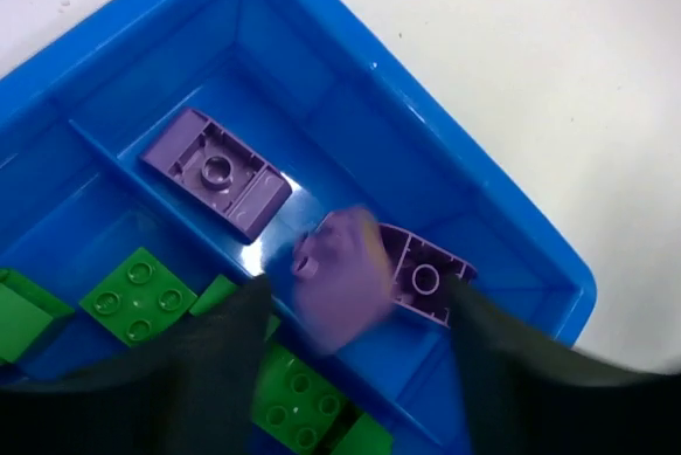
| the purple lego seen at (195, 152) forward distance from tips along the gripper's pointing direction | 73 millimeters |
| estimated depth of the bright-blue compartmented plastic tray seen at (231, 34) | 198 millimeters |
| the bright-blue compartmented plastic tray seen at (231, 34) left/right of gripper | left |
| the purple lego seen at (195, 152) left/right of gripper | left |
